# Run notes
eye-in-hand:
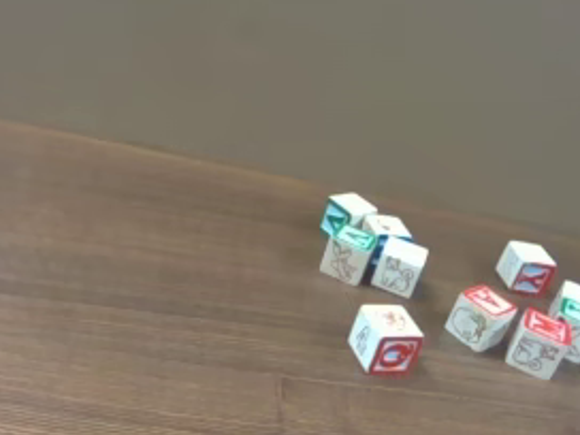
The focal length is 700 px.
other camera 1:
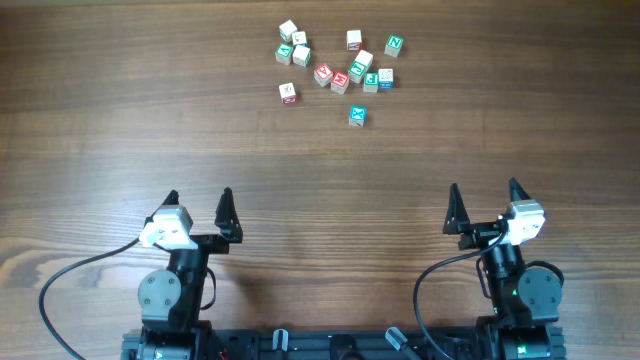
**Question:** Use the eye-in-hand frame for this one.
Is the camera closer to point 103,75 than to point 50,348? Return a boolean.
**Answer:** false

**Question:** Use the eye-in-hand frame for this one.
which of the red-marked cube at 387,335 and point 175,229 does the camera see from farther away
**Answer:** point 175,229

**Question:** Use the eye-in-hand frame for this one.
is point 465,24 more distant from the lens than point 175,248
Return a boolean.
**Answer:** true

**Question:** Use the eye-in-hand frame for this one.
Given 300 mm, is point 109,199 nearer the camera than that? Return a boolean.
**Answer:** false

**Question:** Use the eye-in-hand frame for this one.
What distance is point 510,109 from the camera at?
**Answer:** approximately 632 mm

